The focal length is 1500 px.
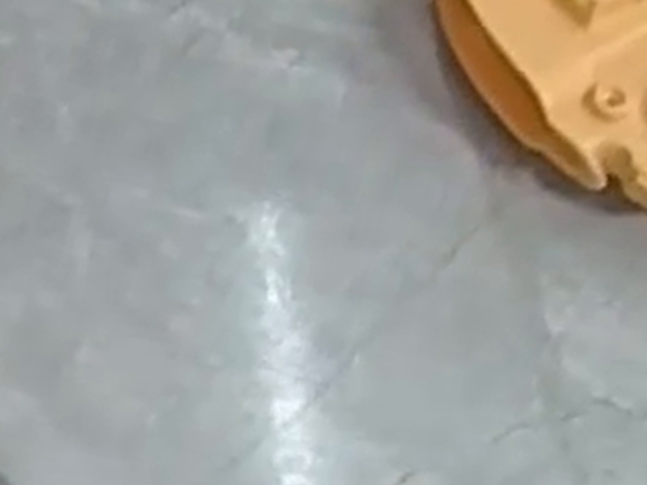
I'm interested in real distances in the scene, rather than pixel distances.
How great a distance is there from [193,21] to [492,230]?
8.7cm

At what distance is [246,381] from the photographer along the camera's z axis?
1.025 feet

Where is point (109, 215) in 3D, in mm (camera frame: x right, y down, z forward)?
(-47, -6, 328)

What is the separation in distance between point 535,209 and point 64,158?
0.105 metres

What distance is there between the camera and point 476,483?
305mm

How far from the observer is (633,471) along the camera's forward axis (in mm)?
308

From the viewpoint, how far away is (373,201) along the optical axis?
1.094 ft

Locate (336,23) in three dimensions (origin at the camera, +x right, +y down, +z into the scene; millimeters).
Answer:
(3, -52, 353)

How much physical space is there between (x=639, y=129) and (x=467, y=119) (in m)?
0.047

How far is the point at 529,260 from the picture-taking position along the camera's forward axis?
1.075 ft

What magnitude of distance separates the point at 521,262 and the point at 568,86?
4.0cm

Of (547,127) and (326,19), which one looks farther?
(326,19)

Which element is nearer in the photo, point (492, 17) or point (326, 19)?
point (492, 17)

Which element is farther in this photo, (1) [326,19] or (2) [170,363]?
(1) [326,19]

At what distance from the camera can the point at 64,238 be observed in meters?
0.324

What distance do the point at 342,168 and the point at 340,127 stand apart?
11 millimetres

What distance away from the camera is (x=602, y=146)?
31.4 cm

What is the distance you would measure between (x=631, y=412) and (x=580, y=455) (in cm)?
1.5

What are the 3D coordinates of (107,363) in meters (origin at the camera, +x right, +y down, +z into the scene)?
(-0.045, 0.025, 0.312)

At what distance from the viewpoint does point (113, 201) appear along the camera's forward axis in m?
0.329

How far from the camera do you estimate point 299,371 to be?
314mm
